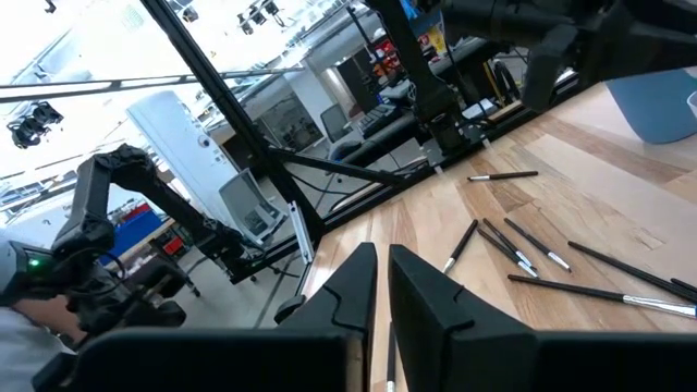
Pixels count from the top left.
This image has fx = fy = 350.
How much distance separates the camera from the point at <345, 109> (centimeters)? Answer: 523.6
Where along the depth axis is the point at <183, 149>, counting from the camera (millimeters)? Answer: 3556
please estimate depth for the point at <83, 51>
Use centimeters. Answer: 351.1
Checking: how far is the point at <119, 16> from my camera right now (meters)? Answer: 3.500
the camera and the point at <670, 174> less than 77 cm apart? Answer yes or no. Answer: yes
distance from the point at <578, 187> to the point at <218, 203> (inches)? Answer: 140.1
